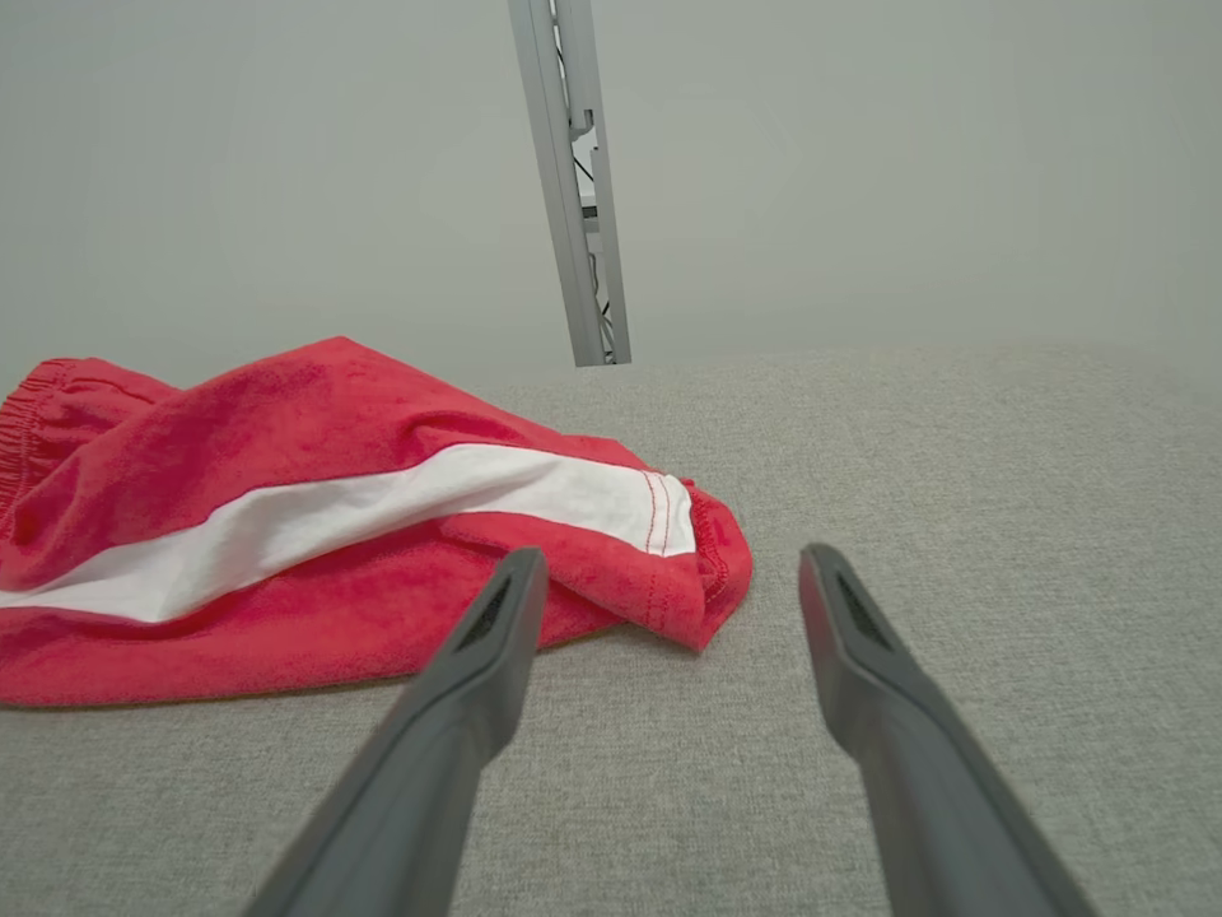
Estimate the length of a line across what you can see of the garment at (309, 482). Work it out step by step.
Actual span ≈ 11.4 cm
Endpoints: (300, 349), (325, 684)
Span in the image = √((325 − 300)² + (684 − 349)²) = 336 px
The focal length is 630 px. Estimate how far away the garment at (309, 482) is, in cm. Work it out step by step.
Distance = focal length × actual span / span in the image = 630 × 11.4 / 336 = 21.4 cm
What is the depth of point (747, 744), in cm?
18.0
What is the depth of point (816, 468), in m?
0.29
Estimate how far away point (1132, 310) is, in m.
0.66
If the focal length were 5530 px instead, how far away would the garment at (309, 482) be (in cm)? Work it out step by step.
Distance = focal length × actual span / span in the image = 5530 × 11.4 / 336 = 187.6 cm
